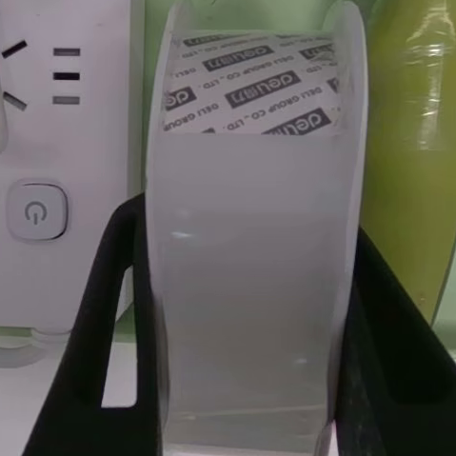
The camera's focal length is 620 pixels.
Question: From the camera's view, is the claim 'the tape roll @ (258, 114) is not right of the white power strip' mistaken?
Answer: Yes

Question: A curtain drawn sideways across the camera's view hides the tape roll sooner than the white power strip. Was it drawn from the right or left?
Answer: Right

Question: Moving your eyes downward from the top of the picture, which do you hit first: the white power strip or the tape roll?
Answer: The tape roll

